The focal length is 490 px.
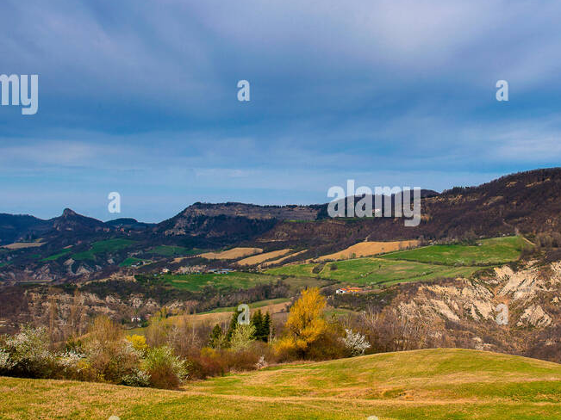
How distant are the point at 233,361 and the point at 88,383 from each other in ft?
152

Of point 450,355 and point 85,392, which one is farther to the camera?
point 450,355

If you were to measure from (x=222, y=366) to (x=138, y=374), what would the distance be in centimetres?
2922

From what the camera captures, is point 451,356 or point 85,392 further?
point 451,356

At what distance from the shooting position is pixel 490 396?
120 ft

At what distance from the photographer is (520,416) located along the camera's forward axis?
27.5 meters

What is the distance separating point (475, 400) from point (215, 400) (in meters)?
19.4

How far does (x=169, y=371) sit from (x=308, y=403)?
2270 centimetres

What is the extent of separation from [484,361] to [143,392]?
39079 millimetres

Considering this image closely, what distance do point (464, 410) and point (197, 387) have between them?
34001mm

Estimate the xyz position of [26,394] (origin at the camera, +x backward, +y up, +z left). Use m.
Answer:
(-30.77, -10.87, 14.15)

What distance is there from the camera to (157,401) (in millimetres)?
30880

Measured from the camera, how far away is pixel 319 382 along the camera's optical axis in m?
56.0

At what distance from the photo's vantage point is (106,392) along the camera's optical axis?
33.1 m

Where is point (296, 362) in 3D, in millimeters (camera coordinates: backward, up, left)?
(-78445, -25153, -3002)

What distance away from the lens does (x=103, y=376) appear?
48.8 m

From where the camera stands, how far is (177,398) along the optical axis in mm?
32103

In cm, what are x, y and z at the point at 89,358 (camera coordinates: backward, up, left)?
(-4736, -1375, 1659)

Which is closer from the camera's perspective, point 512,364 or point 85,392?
point 85,392

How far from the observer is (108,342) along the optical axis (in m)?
58.2

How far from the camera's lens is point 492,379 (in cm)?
4255
